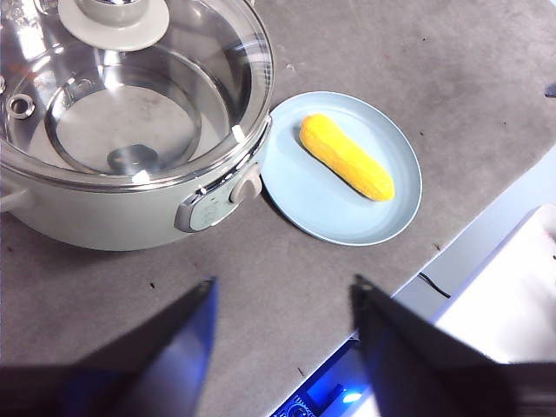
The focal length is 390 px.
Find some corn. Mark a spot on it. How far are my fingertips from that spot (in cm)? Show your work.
Where the fingertips would meet: at (284, 288), depth ≈ 13.3 cm
Corn: at (323, 138), depth ≈ 44.5 cm
Ahead = object depth − fingertip depth = 44.5 − 13.3 = 31.2 cm
Right of the fingertips ≈ 4.4 cm
Down from the fingertips ≈ -10.7 cm
Distance = √(ahead² + right² + down²) = √(31.2² + 4.4² + (-10.7)²) = 33.3 cm
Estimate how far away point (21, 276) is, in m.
0.339
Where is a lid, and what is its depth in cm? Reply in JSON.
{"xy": [124, 99], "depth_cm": 39.0}
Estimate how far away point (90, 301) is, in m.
0.346
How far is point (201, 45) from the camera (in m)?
0.381
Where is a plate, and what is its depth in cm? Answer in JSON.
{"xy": [311, 195], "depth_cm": 44.0}
